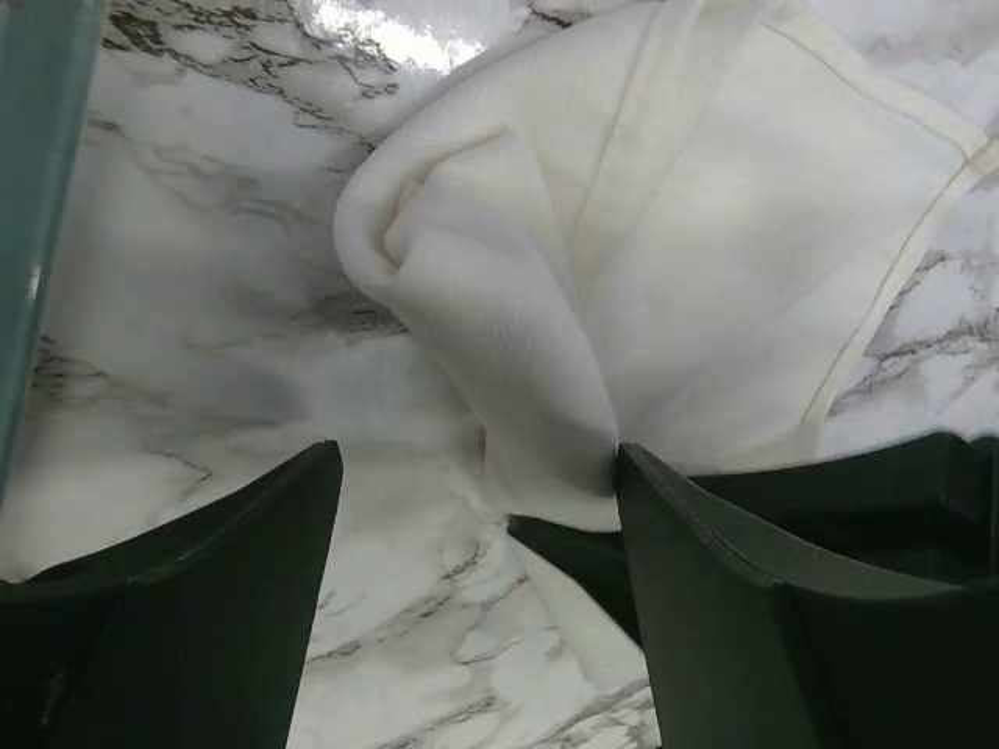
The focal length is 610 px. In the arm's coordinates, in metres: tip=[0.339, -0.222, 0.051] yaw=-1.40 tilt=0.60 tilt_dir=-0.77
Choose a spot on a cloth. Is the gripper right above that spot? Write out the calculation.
Cloth: pixel (650, 225)
Where the gripper would land: (423, 394)
Offset right in the image ~ 0.074 m
Offset up in the image ~ 0.039 m
Image right, in the arm's axes = (cos(yaw), sin(yaw)) = (cos(-1.40), sin(-1.40)) = (0.170, -0.985)
Image up, in the arm's axes = (-sin(yaw), cos(yaw)) = (0.985, 0.170)
Move = offset right * image right + offset up * image up = 0.074 * (0.170, -0.985) + 0.039 * (0.985, 0.170) = (0.051, -0.066) m
New position = tip + move = (0.339, -0.222) + (0.051, -0.066) = (0.390, -0.288) m
Length of the move = sqrt(0.051**2 + (-0.066)**2) = 0.083 m
Lined up (within 0.02 m)? 0.083 >= 0.02, so no
